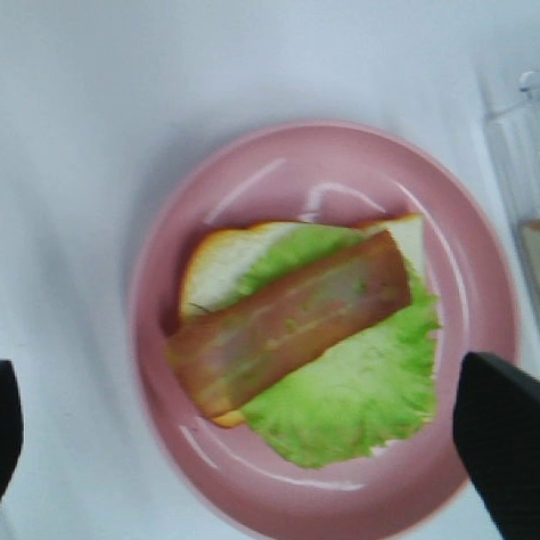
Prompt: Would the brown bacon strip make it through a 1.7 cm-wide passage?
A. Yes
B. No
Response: B

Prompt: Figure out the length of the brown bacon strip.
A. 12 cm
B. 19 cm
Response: A

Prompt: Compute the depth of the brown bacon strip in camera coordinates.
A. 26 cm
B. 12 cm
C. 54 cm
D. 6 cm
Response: A

